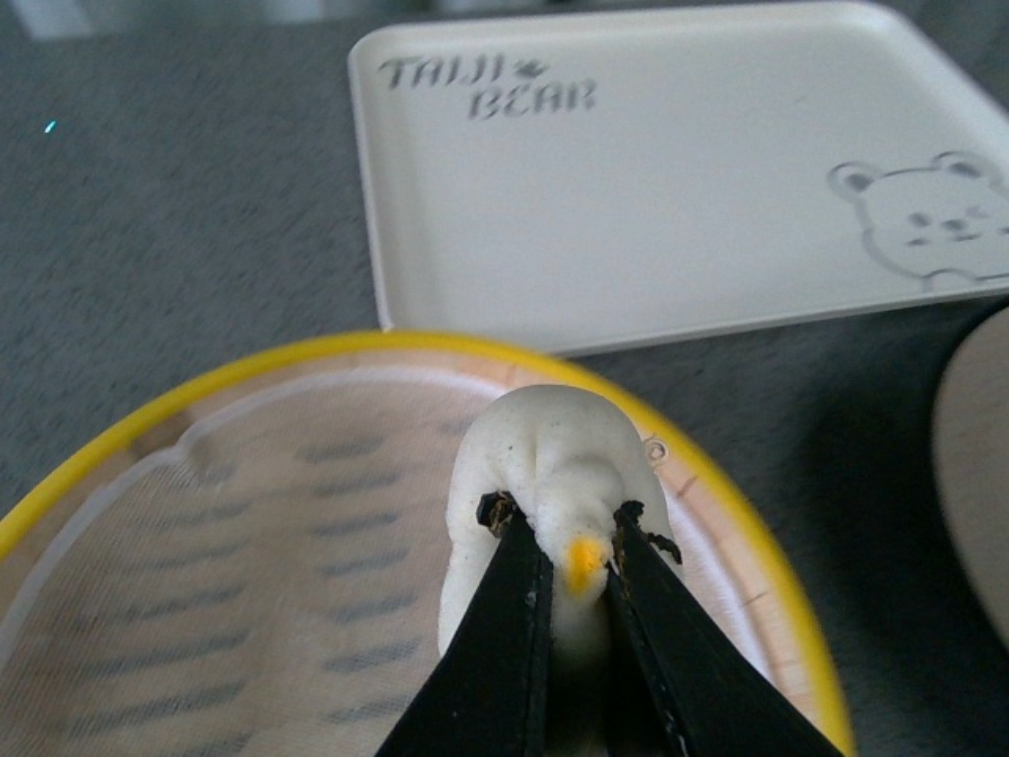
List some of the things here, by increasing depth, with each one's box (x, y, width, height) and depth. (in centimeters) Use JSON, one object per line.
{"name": "plate with yellow rim", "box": [0, 333, 854, 424], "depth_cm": 18.9}
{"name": "beige round object", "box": [933, 309, 76, 338], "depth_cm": 22.7}
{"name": "white rectangular tray", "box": [350, 3, 659, 350], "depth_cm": 35.0}

